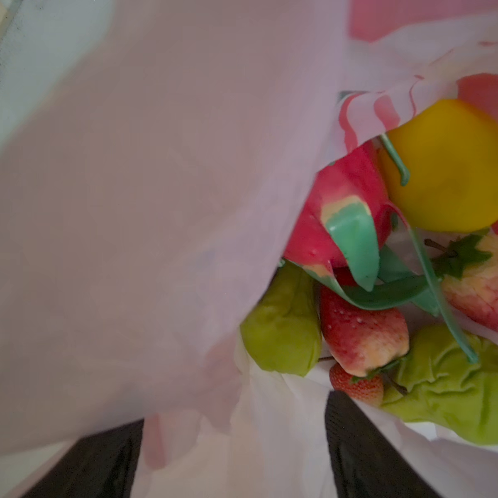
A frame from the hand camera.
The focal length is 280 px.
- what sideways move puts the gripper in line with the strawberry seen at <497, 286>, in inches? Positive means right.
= +6.4
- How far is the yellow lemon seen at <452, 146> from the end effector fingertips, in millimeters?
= 182
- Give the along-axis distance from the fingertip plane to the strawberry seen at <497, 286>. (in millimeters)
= 80
